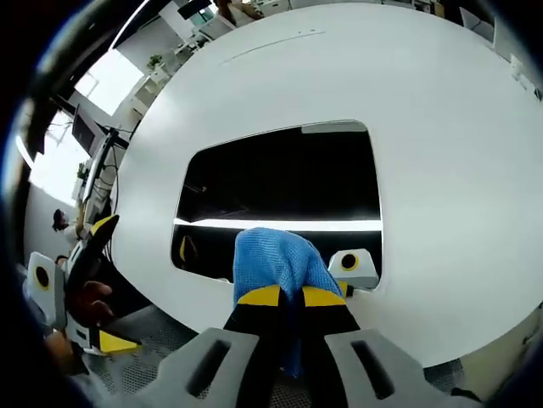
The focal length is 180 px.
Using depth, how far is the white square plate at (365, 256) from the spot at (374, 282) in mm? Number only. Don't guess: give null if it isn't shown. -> null
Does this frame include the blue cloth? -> yes
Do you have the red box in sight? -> no
